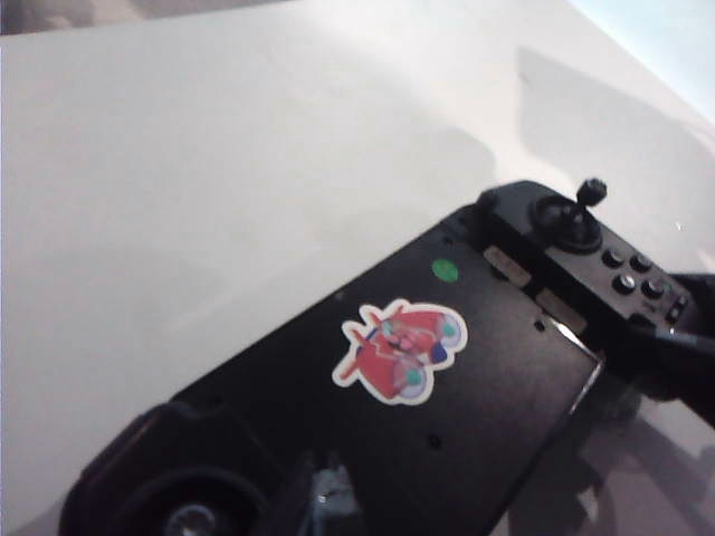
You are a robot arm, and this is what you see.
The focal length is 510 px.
What's the camera depth reading for the surface at x=619, y=498? 191 millimeters.
distance from camera to the surface at x=50, y=383? 144 millimeters.
Distance of the surface at x=600, y=329 from the lens? 189 millimeters.
How much more remote from the camera is the surface at x=391, y=113 than the surface at x=501, y=285? 84 millimeters.
Which has the larger distance to the camera, the surface at x=79, y=83 or the surface at x=577, y=22? The surface at x=577, y=22.
For the log: distance between the surface at x=619, y=498 and the surface at x=501, y=285? 92 millimeters.
Measure the straight-line distance from the surface at x=391, y=113 to the surface at x=50, y=383. 202 millimeters.
